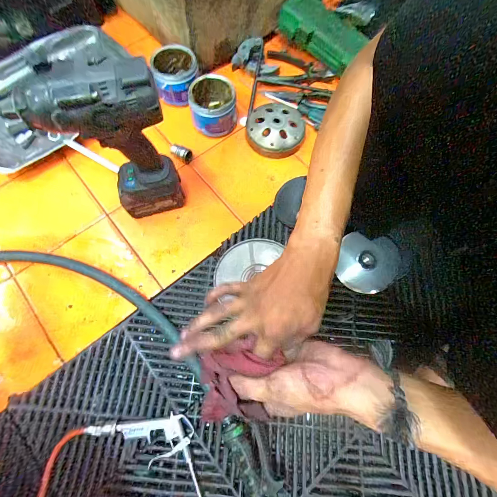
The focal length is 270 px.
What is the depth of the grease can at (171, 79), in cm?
61.5
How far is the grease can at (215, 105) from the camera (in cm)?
58.8
